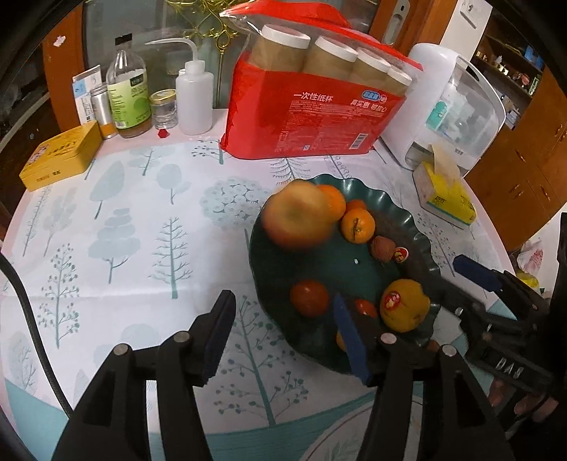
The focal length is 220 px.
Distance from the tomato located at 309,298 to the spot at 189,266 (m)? 0.120 m.
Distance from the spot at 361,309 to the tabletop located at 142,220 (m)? 0.255 m.
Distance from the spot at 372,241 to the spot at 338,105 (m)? 0.182 m.
